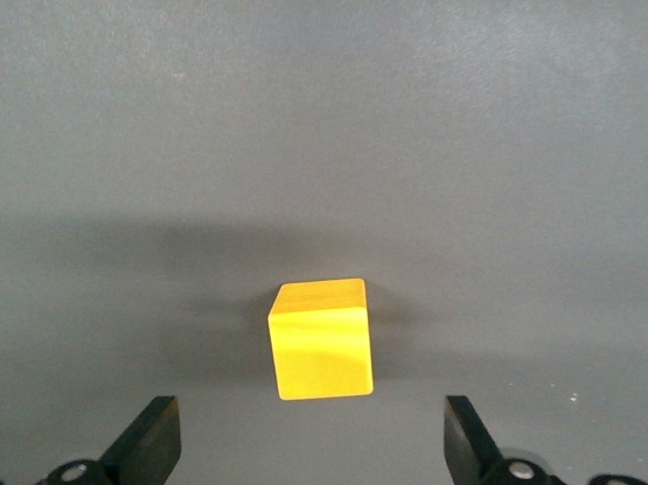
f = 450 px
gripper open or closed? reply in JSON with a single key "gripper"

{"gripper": "open"}

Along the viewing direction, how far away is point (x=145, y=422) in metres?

0.129

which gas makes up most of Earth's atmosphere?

Nitrogen makes up most of Earth's atmosphere, at about 78%.

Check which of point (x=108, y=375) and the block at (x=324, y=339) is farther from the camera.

point (x=108, y=375)

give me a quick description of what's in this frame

A yellow block sits on a plain grey surface, with two dark gripper fingers visible at the bottom edge.

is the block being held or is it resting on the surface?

It's resting on the surface, not held.

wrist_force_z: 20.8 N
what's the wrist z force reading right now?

The wrist z force reads 20.8 N.

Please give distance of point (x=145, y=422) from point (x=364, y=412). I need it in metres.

0.190

